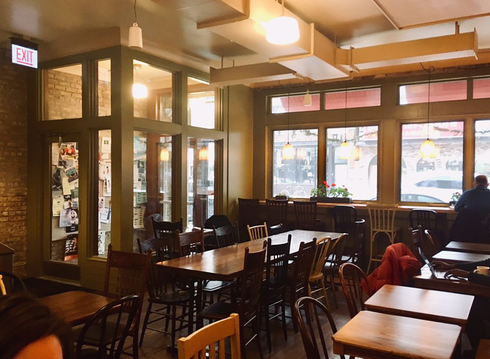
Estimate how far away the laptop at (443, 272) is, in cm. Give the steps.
Edge pixels: (416, 247), (466, 280)
Real size ≈ 46.0 cm
Size in pixels = √((466 − 416)² + (280 − 247)²) = 60 px
Focal length ≈ 430 px
Distance from the camera = focal length × real size ÷ size in pixels = 430 × 46.0 ÷ 60 = 329.7 cm
